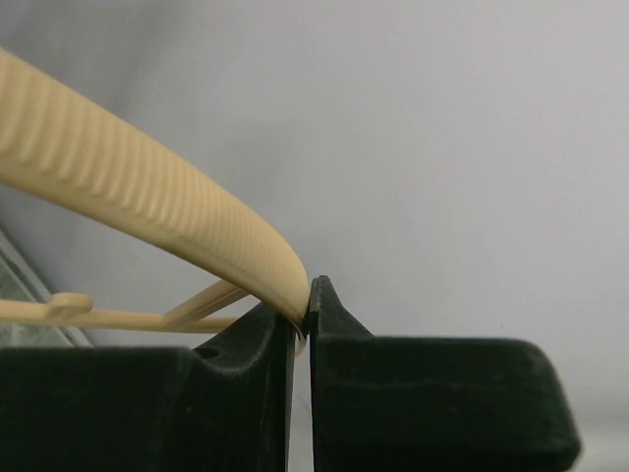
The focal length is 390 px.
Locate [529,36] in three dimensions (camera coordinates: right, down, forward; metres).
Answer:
(0.144, -0.136, 0.265)

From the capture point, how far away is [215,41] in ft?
1.090

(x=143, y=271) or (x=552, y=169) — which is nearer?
(x=552, y=169)

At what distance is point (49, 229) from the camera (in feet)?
1.619

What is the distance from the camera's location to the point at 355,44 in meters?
0.300

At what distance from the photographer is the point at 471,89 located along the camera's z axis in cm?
28.8

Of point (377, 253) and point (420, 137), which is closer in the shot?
point (420, 137)

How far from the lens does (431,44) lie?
0.284 metres

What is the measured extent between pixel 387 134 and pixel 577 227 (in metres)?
0.169

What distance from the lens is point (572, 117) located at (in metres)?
0.276

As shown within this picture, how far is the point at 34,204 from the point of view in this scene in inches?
19.06

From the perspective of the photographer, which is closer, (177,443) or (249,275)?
(177,443)

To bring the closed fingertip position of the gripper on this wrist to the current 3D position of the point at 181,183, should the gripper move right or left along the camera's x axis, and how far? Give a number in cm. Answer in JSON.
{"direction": "left", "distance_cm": 1.9}

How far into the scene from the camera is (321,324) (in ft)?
0.297

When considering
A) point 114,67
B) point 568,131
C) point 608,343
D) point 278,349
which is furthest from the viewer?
point 114,67

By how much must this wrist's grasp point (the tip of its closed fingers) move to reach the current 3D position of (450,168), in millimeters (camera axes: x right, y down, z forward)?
(108, -70, 166)

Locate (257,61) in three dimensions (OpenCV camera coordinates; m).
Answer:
(-0.055, -0.146, 0.328)

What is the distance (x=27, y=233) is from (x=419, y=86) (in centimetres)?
52.7

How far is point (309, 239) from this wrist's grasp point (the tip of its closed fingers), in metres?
0.233

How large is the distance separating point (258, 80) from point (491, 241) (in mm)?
244

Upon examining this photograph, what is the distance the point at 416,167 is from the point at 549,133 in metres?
0.100

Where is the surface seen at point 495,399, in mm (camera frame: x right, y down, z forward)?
(14, 13, 31)

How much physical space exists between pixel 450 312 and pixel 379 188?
0.139 meters

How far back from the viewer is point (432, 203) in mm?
332

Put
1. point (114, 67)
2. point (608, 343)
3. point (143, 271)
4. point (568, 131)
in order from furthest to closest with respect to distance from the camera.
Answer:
point (143, 271), point (114, 67), point (608, 343), point (568, 131)

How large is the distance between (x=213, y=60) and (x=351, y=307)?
0.268m

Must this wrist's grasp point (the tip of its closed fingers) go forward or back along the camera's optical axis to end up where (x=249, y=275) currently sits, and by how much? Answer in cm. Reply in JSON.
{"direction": "back", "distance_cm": 7.3}
